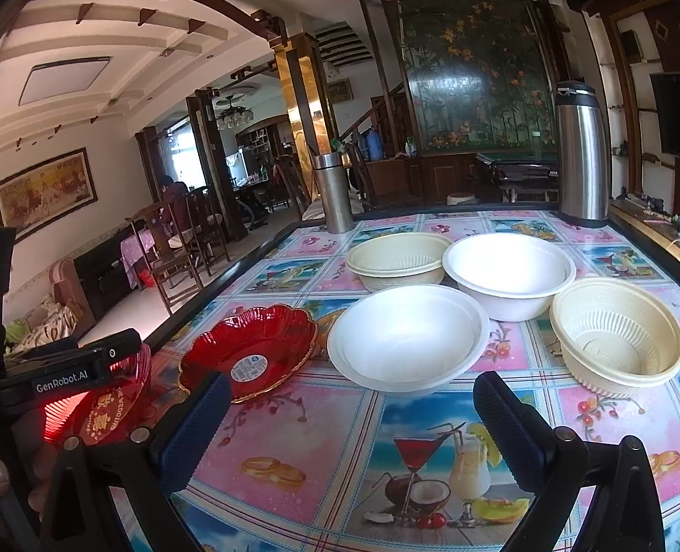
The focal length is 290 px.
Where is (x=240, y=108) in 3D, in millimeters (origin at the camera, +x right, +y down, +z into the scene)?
(-2032, -3404, 4947)

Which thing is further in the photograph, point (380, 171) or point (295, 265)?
point (380, 171)

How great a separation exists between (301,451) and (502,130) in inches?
139.67

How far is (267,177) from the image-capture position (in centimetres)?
534.9

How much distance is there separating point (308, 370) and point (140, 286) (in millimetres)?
4145

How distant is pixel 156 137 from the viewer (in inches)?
160.57

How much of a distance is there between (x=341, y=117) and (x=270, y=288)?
18.642 ft

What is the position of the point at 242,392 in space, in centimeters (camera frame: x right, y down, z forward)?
(-9.5, 11.1, 25.4)

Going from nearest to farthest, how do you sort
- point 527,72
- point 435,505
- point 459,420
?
point 435,505
point 459,420
point 527,72

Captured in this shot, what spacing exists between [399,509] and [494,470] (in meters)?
0.064

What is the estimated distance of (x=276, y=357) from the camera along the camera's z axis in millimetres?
296

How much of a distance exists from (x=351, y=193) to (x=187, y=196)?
6.012ft

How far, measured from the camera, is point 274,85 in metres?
4.751

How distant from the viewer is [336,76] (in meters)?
4.666

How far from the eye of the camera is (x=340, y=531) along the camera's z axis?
0.120 meters

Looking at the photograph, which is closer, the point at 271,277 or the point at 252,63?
the point at 271,277

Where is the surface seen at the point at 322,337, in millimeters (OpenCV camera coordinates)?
(-20, 67, 311)

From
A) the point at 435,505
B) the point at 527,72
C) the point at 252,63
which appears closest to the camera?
the point at 435,505

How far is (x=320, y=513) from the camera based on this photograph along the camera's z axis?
0.135 meters

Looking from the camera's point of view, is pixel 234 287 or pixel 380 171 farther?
pixel 380 171

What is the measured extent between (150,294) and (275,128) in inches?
157.36

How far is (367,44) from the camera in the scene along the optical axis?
3.724 meters

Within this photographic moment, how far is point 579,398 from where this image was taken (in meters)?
0.152
